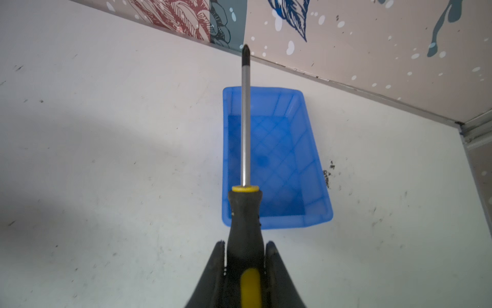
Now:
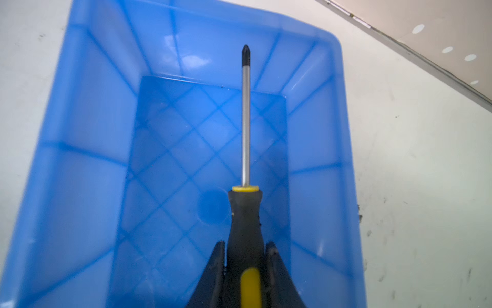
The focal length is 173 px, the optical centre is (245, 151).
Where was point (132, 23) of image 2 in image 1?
[232, 98]
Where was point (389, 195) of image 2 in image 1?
[349, 157]
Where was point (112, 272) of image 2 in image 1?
[228, 185]
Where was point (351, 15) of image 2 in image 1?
[317, 77]
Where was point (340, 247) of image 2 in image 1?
[312, 157]
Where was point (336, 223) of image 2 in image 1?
[310, 151]
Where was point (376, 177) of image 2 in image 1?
[340, 149]
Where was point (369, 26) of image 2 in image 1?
[328, 80]
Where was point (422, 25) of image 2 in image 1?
[355, 75]
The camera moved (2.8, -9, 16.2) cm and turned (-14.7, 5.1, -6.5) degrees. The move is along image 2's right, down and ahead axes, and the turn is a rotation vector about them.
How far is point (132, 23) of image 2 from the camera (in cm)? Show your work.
Same point in image 1: (232, 98)
Lens distortion: small, but non-square pixels can throw off triangulation
Depth by eye: about 9.0 cm
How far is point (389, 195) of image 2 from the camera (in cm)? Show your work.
Same point in image 1: (349, 157)
Lens distortion: small
Without the rotation = (349, 157) rotated by (14.7, -5.1, 6.5) degrees = (332, 124)
Disparity in y = 124 - 195 = -71 px
Pixels from centre = 124 - 151 = -27 px
Depth = (focal length * move down - pixels from centre * move ahead) / disparity = (173 * (-9) - (-27) * 16.2) / (-71) = (-1557 - (-437.4)) / (-71) = -1119.6 / (-71) = 15.8 cm
